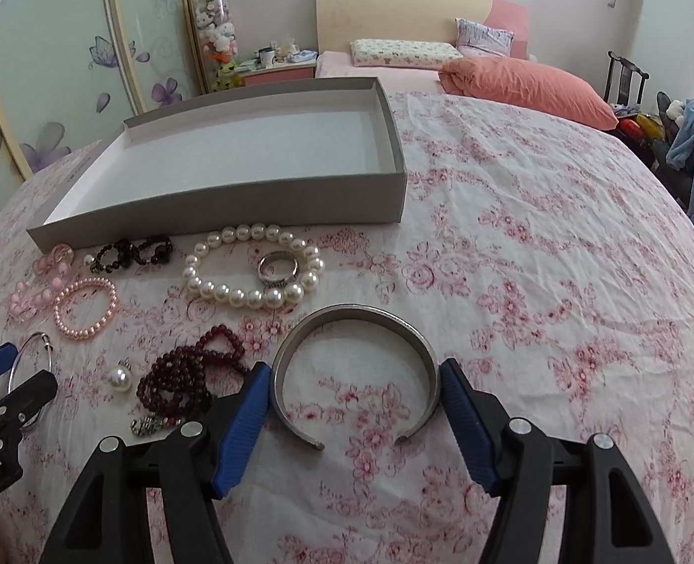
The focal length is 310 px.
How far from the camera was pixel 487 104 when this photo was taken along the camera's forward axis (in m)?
0.32

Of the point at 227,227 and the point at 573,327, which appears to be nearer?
the point at 573,327

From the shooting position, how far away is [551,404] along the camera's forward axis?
0.10 meters

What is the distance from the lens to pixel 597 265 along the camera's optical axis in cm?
15.3

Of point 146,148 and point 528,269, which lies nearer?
point 528,269

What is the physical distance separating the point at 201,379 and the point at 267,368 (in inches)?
1.22

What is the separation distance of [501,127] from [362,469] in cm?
33.8

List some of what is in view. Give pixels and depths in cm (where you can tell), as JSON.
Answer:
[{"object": "white pearl bracelet", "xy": [253, 269]}, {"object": "bedspread", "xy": [556, 264], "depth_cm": 15.4}, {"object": "wide silver cuff", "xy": [357, 314], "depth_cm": 13.6}, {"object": "silver ring", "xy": [277, 268]}, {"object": "loose pearl", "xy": [120, 377], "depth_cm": 11.2}]

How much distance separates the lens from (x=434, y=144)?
23.5cm

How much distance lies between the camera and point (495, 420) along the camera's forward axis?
7.4 cm

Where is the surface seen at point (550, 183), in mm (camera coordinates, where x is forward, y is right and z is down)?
(206, 168, -83)

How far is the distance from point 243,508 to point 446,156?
258 millimetres

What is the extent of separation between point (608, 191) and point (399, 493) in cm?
31.0

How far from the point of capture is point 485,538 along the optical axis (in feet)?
0.25

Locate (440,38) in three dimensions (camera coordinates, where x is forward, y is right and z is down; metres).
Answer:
(1.502, 0.608, -1.635)

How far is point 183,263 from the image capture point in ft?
0.54

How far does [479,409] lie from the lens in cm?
8.0

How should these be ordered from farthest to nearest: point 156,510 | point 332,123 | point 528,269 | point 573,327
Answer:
1. point 332,123
2. point 528,269
3. point 573,327
4. point 156,510
